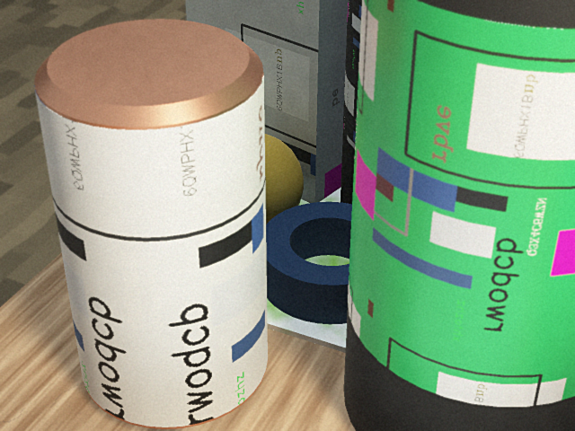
<question>Is point 526,66 or is the can at 161,215 the farther one from the camera?
A. the can at 161,215 B. point 526,66</question>
<answer>A. the can at 161,215</answer>
<question>For point 469,139 and point 88,23, which is farther from the camera?
A. point 469,139 B. point 88,23</question>
<answer>B. point 88,23</answer>
<question>Tell me how far into the scene point 434,334 sits, measured from the camera.
A. 3 inches B. 10 inches C. 5 inches</question>
<answer>B. 10 inches</answer>
<question>How far is point 332,111 from where the picture was taken?
A. 42 inches B. 16 inches C. 26 inches</question>
<answer>B. 16 inches</answer>
<question>Tell me how far into the scene point 260,340 sits, measured from the camera.
A. 24 inches B. 47 inches C. 13 inches</question>
<answer>C. 13 inches</answer>
<question>how far between point 378,217 and point 332,111
A. 12 inches B. 3 inches C. 6 inches</question>
<answer>C. 6 inches</answer>
<question>Looking at this photo, what's the depth of point 378,217?
A. 16 inches B. 10 inches</question>
<answer>B. 10 inches</answer>
<question>What is the distance between point 88,23 and the can at 161,215, measured point to point?
A. 151 inches B. 52 inches C. 89 inches</question>
<answer>C. 89 inches</answer>
